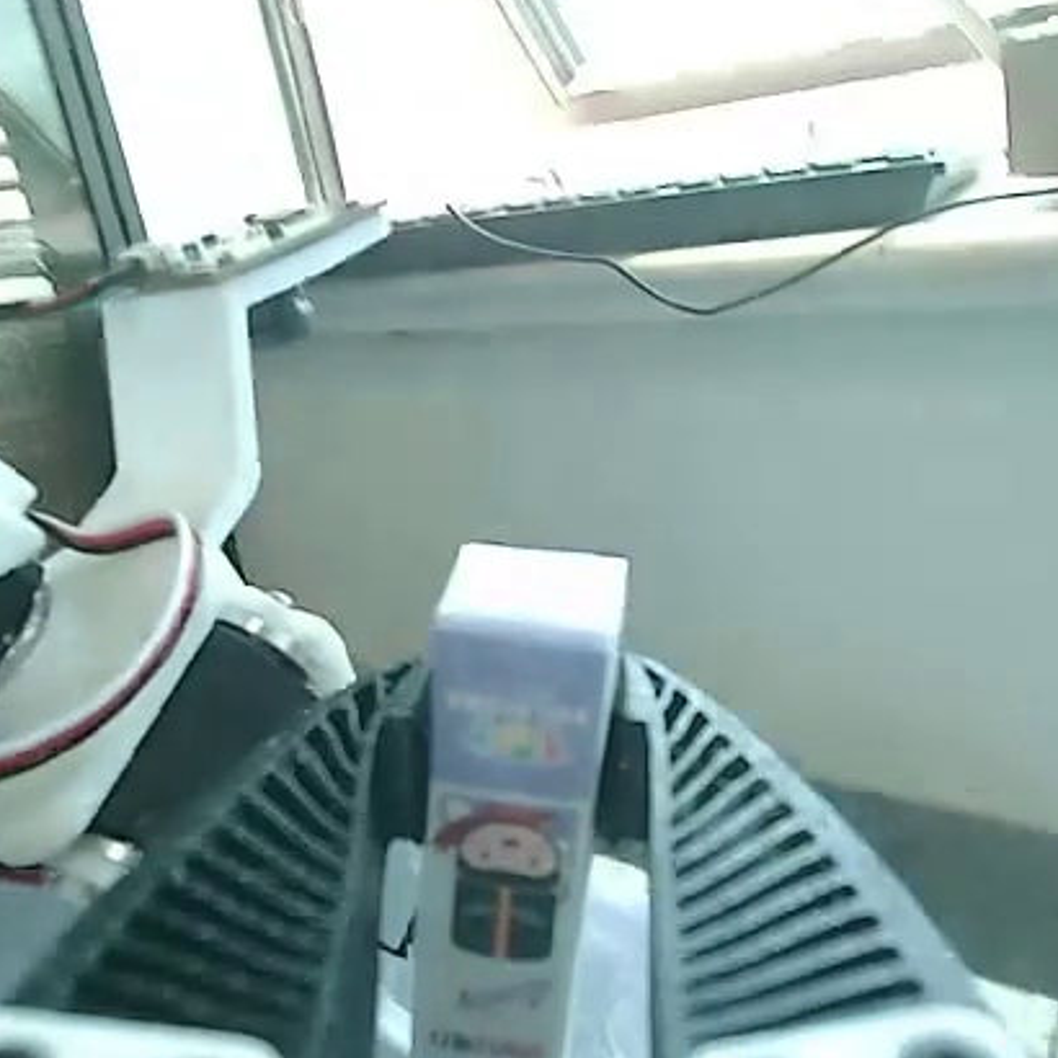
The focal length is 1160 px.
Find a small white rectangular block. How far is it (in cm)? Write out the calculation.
Location: (519, 798)
Opposite edges: (425, 810), (595, 823)
Size in pixels = sqrt((595 - 425)^2 + (823 - 810)^2) = 170 px
Real size ≈ 1.7 cm
Depth = focal length * real size / size in pixels = 1160 * 1.7 / 170 = 11.6 cm
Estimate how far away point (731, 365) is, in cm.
52.0
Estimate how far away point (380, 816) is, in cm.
10.7
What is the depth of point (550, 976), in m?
0.120
